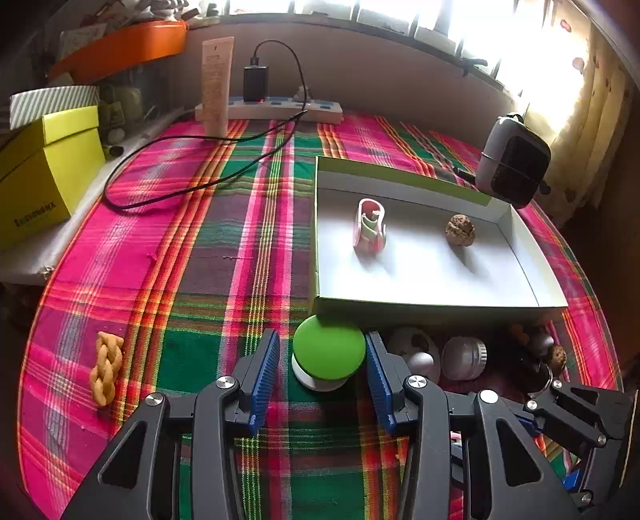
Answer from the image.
Seen from the camera, pixel <501, 156> lies further off than pixel <243, 290> by about 9.3 cm.
From where the picture was taken, pixel <403, 276> is about 17.5 cm away.
The estimated distance from pixel <242, 238> to pixel <297, 99> is 33.2 cm.
In terms of distance to the camera, between pixel <404, 451> and pixel <242, 238> the larger belongs to pixel <242, 238>.
Measured from the camera, pixel <211, 364> is 12.0 cm away.
